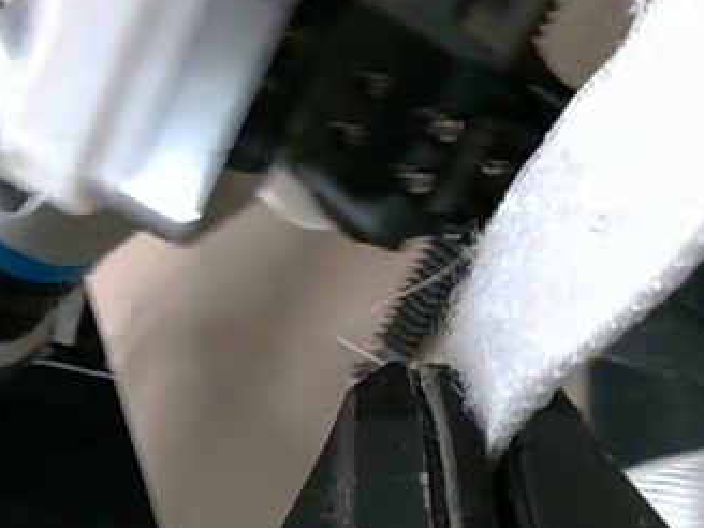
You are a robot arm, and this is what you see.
> Can you estimate how far the surface at (625, 490) is from the surface at (597, 112)?
Options: 3.2 cm | 5.5 cm
3.2 cm
> The surface at (114, 65) and the surface at (511, 449): which of them is farther from the lens?
Options: the surface at (511, 449) | the surface at (114, 65)
the surface at (114, 65)
> Between the surface at (666, 355) and the surface at (625, 490), what's closest to the camera?
Options: the surface at (666, 355) | the surface at (625, 490)
the surface at (625, 490)
> From the camera, how far is the surface at (183, 39)?
Options: 5.6 cm | 10.2 cm
10.2 cm
> How far off is the surface at (172, 471) from whoever took this picture?
Options: 111.9 cm | 48.7 cm | 32.2 cm | 73.9 cm
32.2 cm
> Would you say the surface at (597, 112) sits under 11 cm away from the camera?
Options: No | Yes
Yes
